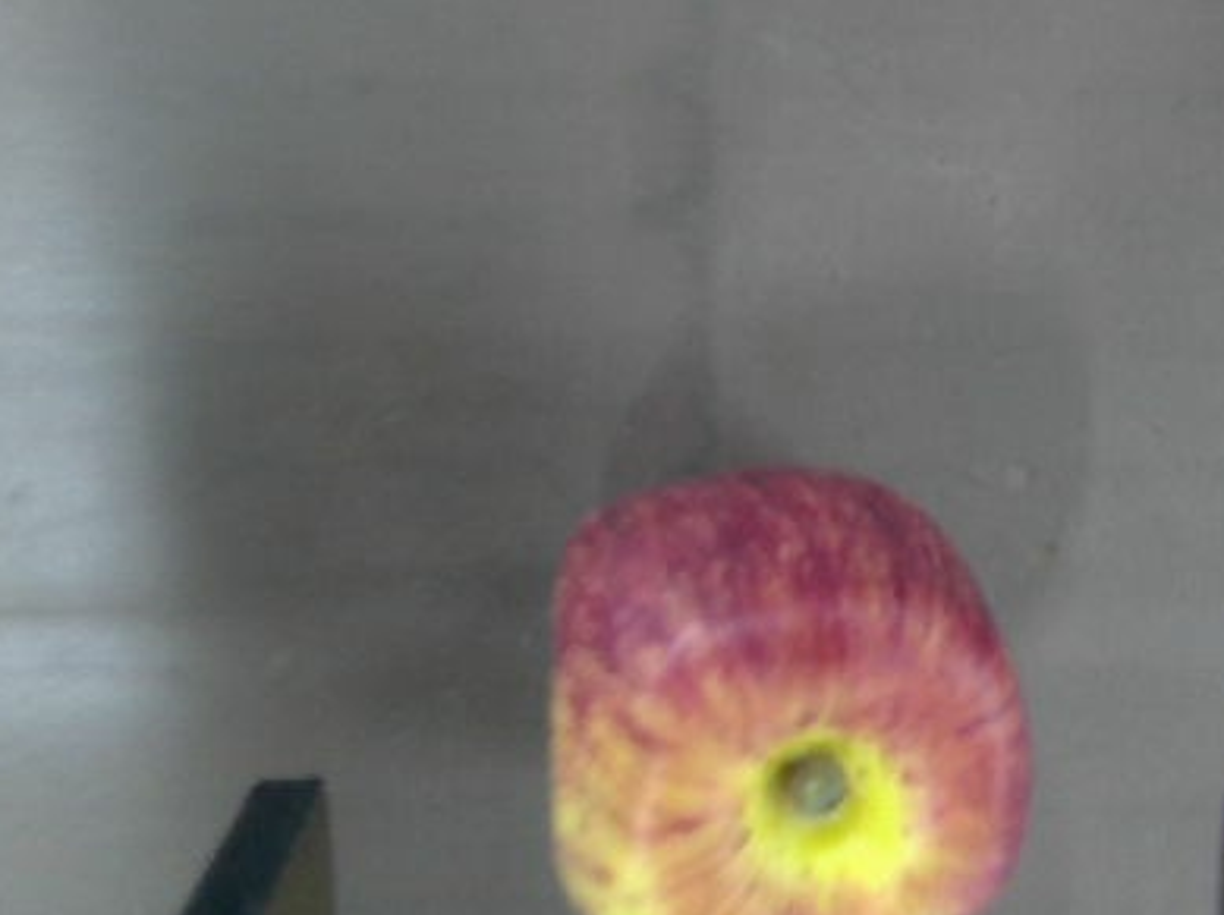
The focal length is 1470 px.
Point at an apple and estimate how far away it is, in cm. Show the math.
Location: (788, 740)
Opposite edges: (552, 732), (1027, 732)
Apparent size = 1027 − 552 = 475 px
Physical size ≈ 6.0 cm
Depth = focal length × physical size ÷ apparent size = 1470 × 6.0 ÷ 475 = 18.6 cm
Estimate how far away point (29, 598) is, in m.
0.238
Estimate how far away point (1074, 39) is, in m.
0.222
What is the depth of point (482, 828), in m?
0.249
